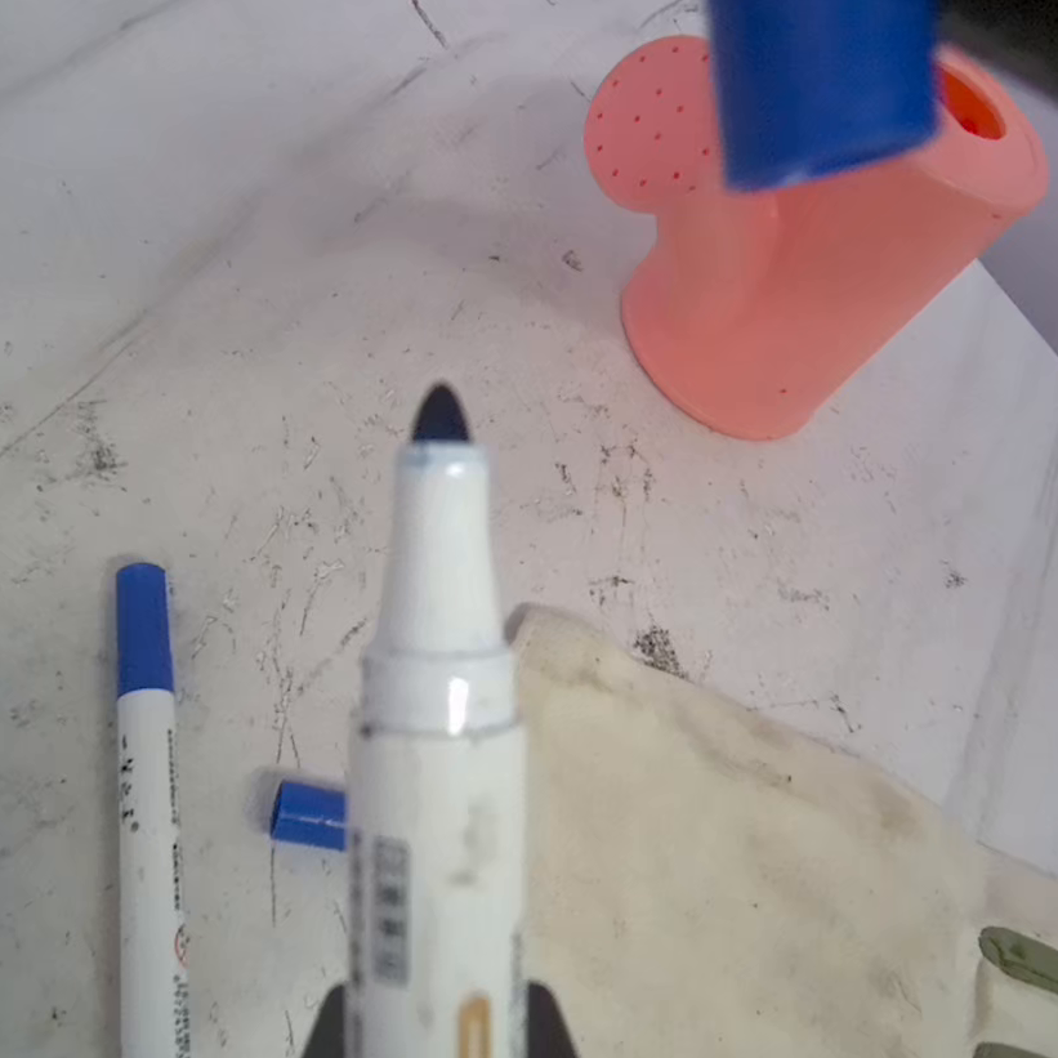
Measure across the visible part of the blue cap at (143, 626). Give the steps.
Actual size ≈ 3.2 cm
Edge pixels: (142, 563), (145, 688)
Size in pixels = √((145 − 142)² + (688 − 563)²) = 125 px
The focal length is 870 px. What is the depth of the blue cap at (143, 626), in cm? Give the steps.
Depth = focal length × actual size ÷ size in pixels = 870 × 3.2 ÷ 125 = 22.3 cm
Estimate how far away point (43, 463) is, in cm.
24.9
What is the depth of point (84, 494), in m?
0.248
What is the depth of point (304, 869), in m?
0.222
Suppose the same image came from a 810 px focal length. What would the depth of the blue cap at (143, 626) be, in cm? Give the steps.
Depth = focal length × actual size ÷ size in pixels = 810 × 3.2 ÷ 125 = 20.7 cm
